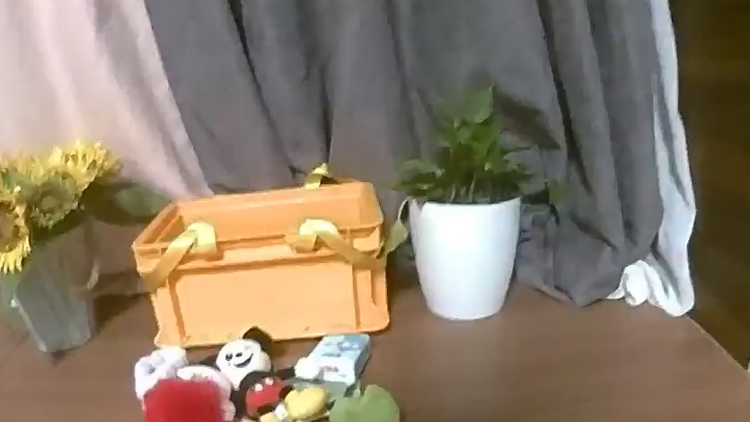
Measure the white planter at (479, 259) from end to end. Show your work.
Physical size ≈ 11.8 cm
Opposite edges: (417, 261), (514, 258)
Size in pixels = √((514 - 417)² + (261 - 258)²) = 97 px
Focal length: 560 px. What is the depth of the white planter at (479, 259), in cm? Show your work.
Depth = focal length × physical size / size in pixels = 560 × 11.8 / 97 = 68.1 cm
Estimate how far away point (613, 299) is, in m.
0.691
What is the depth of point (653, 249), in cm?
65.9
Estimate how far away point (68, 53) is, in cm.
63.9
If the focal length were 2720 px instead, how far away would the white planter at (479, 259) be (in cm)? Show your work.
Depth = focal length × physical size / size in pixels = 2720 × 11.8 / 97 = 330.9 cm
